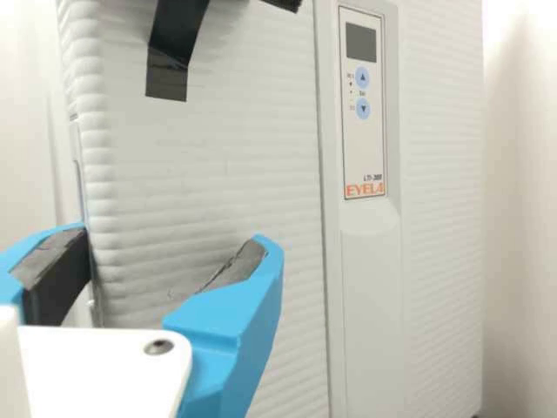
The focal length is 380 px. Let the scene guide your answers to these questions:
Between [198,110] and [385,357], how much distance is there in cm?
18.2

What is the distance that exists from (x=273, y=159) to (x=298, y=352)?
10.0 cm

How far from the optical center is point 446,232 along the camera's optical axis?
0.263 m

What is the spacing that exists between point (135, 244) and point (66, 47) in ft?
0.258

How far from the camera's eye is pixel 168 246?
15.8 cm

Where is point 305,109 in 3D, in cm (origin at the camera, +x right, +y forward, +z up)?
(1.2, 19.2, 5.0)

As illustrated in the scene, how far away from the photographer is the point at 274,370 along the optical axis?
18.9 centimetres

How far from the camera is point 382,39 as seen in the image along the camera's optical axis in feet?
0.707

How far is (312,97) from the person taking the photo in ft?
0.635

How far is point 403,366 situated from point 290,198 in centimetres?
14.2

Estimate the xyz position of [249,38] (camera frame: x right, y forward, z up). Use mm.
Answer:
(-15, 172, 77)

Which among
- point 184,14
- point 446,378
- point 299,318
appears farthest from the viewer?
point 446,378

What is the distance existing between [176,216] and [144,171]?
0.022m

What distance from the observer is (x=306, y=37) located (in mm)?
189

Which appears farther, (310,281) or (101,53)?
(310,281)

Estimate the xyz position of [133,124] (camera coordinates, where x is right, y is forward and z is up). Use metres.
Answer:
(-0.058, 0.149, 0.033)

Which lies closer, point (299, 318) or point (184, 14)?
point (184, 14)

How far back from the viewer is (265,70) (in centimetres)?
17.8

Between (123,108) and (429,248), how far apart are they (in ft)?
0.664

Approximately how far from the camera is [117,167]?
146 mm

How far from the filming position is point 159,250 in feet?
0.512

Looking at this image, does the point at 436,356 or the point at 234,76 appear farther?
the point at 436,356

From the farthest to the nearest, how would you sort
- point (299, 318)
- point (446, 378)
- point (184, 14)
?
point (446, 378)
point (299, 318)
point (184, 14)
